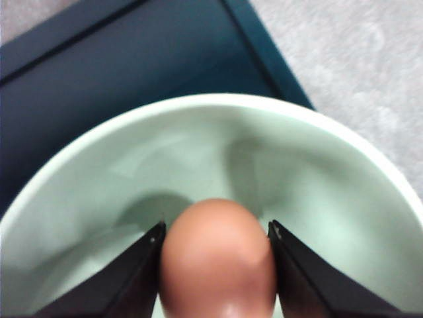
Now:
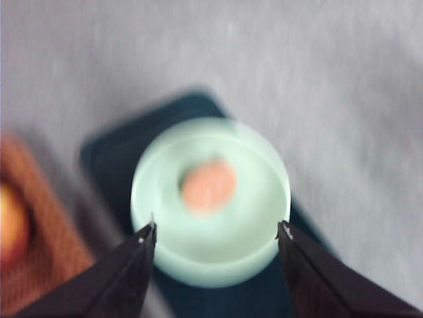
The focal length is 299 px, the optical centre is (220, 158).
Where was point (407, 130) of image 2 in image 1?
out of view
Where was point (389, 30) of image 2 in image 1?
out of view
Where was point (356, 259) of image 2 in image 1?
out of view
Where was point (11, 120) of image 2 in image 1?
out of view
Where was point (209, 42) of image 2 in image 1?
out of view
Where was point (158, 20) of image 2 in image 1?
out of view
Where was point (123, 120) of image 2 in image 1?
out of view
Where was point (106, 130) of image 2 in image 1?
out of view
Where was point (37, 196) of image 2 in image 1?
out of view
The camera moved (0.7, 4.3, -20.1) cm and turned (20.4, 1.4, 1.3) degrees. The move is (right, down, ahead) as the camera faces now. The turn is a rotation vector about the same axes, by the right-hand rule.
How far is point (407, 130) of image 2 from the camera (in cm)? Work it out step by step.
In image 1: out of view, so can't triangulate
Depth by eye ≈ 38.2 cm
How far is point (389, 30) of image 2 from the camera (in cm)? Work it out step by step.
In image 1: out of view, so can't triangulate
Depth by eye ≈ 44.0 cm
